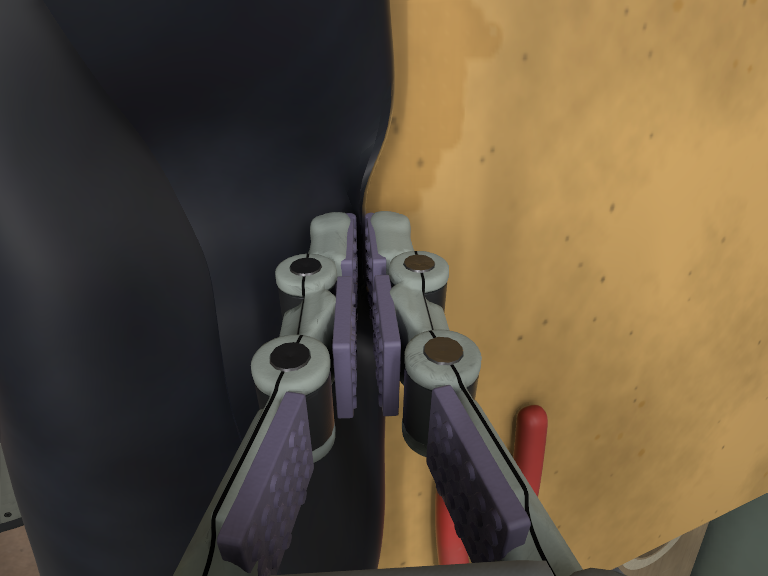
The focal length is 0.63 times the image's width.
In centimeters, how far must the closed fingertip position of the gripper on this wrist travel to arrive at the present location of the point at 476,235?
6.1

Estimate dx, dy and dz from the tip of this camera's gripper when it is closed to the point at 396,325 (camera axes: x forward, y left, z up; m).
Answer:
(-0.036, -0.009, -0.012)

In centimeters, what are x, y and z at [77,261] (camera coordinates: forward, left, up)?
(12.8, 7.9, 0.7)

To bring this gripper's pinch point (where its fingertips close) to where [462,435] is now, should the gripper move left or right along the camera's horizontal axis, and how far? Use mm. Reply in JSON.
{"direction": "right", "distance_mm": 19}

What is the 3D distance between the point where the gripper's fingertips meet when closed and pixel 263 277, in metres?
0.034

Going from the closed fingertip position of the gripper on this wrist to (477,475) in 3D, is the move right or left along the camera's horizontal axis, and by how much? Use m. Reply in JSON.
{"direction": "right", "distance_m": 0.020}

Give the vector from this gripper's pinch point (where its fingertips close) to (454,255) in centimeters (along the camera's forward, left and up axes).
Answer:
(4.2, -3.2, 0.8)

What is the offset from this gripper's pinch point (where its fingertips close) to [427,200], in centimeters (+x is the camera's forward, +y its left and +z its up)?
(2.9, -2.1, 2.6)

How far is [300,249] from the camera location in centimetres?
15.5

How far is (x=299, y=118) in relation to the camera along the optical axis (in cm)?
12.8

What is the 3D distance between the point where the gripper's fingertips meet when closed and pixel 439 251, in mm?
48

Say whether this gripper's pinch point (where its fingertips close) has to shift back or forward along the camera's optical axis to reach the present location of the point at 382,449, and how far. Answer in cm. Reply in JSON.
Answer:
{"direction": "forward", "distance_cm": 2.7}

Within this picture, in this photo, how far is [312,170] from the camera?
0.475ft

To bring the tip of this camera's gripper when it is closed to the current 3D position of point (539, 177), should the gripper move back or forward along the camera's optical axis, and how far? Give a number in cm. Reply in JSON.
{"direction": "forward", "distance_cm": 4.5}

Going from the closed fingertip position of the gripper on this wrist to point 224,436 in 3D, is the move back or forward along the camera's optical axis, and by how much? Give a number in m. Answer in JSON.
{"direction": "forward", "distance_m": 0.029}

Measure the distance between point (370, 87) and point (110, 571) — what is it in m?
0.178

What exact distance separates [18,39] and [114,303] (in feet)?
0.212

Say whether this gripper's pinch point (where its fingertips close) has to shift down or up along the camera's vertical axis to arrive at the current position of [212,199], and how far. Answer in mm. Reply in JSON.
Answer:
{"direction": "up", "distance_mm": 21}

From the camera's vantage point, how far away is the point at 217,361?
0.515 feet

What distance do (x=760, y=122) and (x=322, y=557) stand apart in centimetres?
25.4
